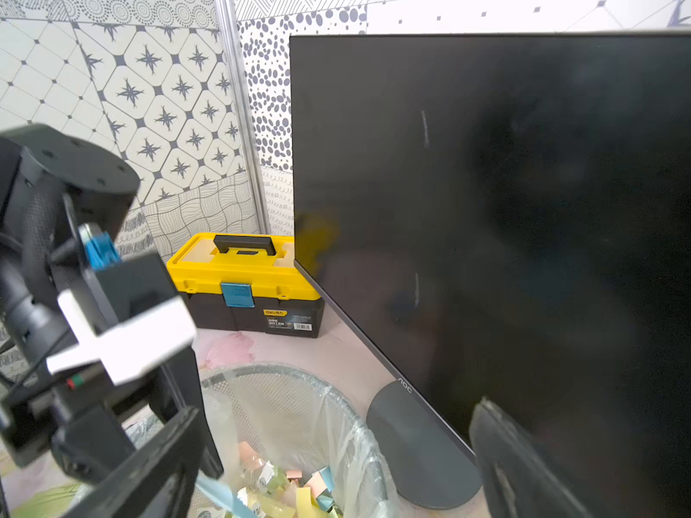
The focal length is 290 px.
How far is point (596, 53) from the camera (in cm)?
16.3
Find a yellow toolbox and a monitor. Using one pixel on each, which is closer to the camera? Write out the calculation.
Yellow toolbox: pixel (239, 281), depth ≈ 62.2 cm
Monitor: pixel (524, 177), depth ≈ 21.6 cm
Depths: 21.6 < 62.2
Closer: monitor
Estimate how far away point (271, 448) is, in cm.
35.2
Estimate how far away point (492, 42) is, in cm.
20.2
